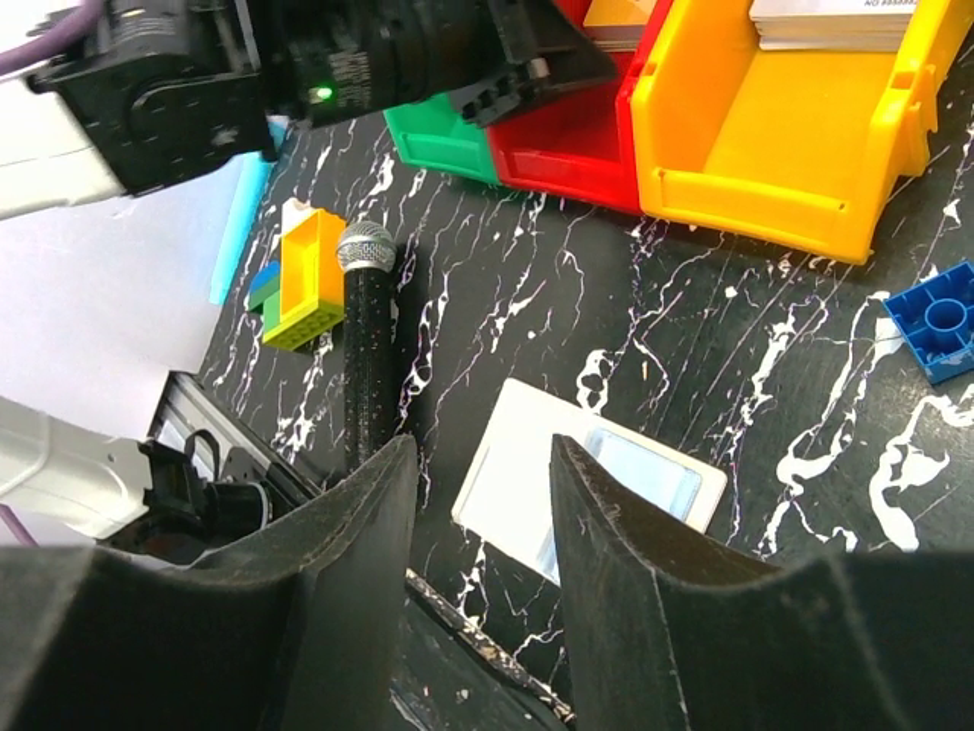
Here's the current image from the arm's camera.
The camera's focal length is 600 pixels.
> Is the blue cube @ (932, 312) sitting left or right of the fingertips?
Right
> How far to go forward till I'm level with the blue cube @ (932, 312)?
8.8 centimetres
